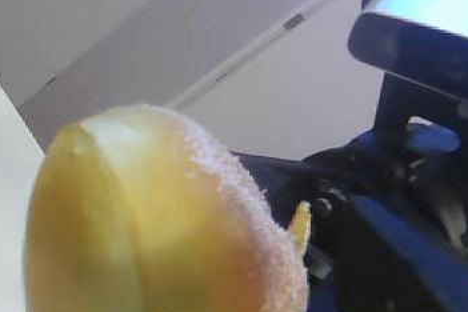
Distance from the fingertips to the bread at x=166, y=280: 1.4 cm.
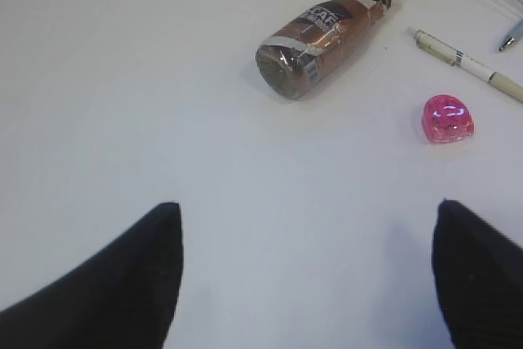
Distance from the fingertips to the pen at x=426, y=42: 36.1 cm.
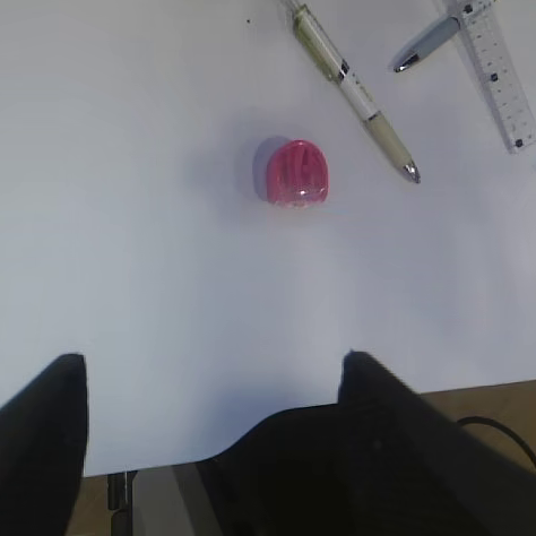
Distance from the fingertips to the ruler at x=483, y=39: 37.1 cm.
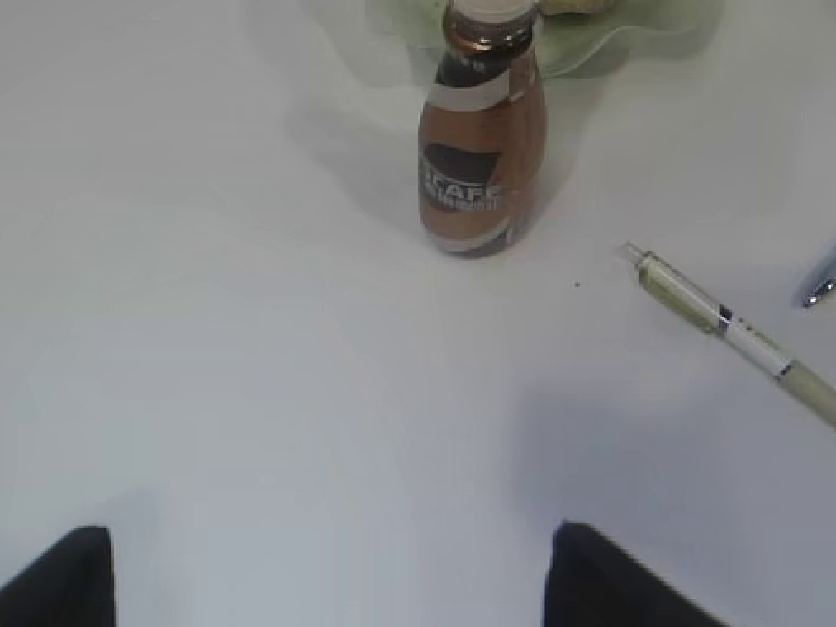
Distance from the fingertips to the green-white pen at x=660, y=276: 34.0 cm.
